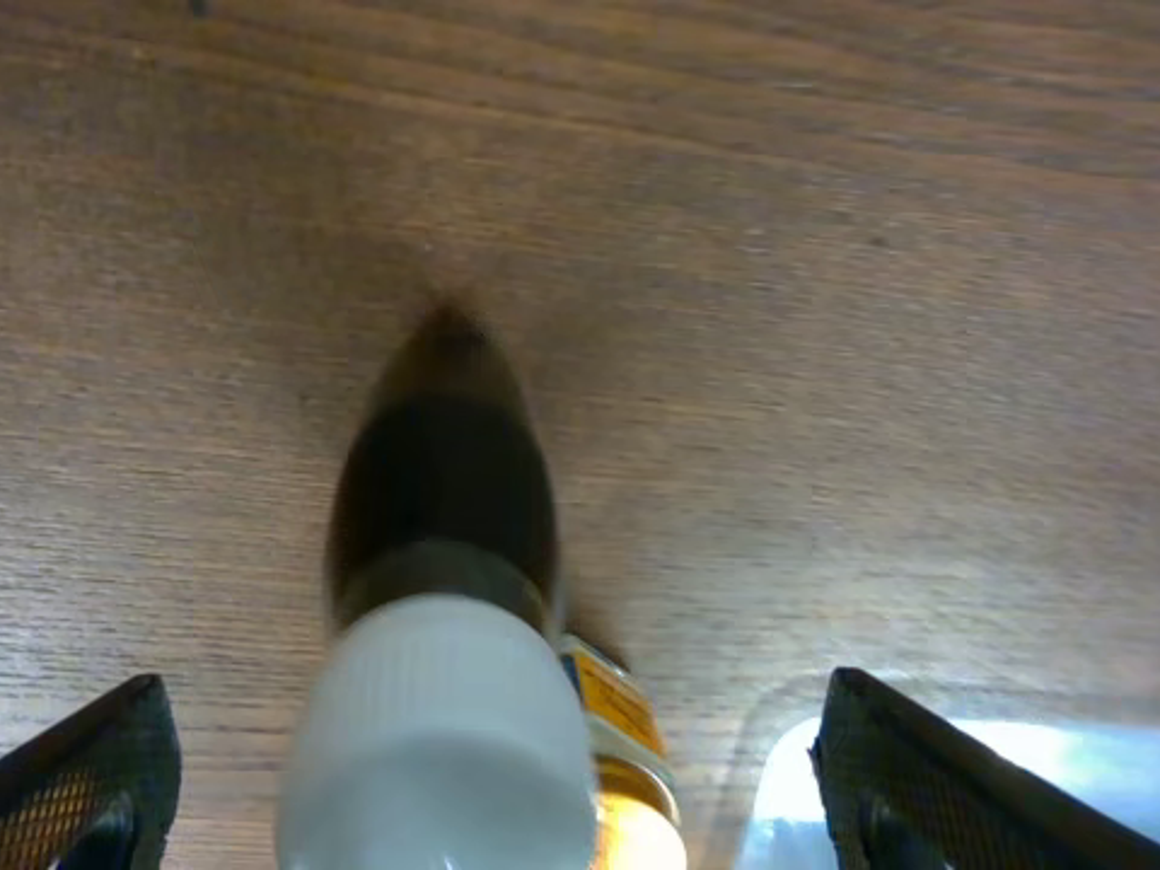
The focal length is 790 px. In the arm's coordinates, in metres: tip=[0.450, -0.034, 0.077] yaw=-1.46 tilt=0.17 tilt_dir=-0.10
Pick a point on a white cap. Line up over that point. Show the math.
White cap: pixel (441, 764)
Spot straight below the gripper: (486, 479)
Error right in the image ≈ -0.006 m
Error up in the image ≈ 0.014 m, after correcting for the viewing angle (in raw pixels, the point is below the landing spot)
Image right, in the arm's axes = (cos(yaw), sin(yaw)) = (cos(-1.46), sin(-1.46)) = (0.111, -0.994)
Image up, in the arm's axes = (-sin(yaw), cos(yaw)) = (0.994, 0.111)
Move = error right · image right + error up · image up = -0.006 · (0.111, -0.994) + 0.014 · (0.994, 0.111) = (0.013, 0.008) m
New position = tip + move = (0.450, -0.034) + (0.013, 0.008) = (0.463, -0.026) m
Distance to move = √(0.013² + 0.008²) = 0.015 m
Lined up already (within 0.02 m)? 0.015 < 0.02, so yes
